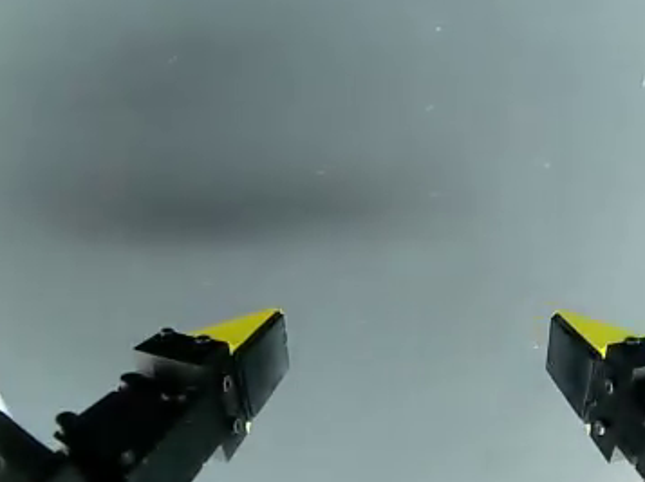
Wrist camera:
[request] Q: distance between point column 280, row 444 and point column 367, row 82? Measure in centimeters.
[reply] approximately 25 cm
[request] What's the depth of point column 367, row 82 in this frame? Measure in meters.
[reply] approximately 0.20 m
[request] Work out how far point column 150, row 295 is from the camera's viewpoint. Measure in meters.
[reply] approximately 0.22 m
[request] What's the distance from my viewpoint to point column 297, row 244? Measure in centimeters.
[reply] approximately 21 cm
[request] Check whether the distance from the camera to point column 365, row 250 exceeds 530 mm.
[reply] no
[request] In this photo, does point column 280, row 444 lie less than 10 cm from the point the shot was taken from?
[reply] no
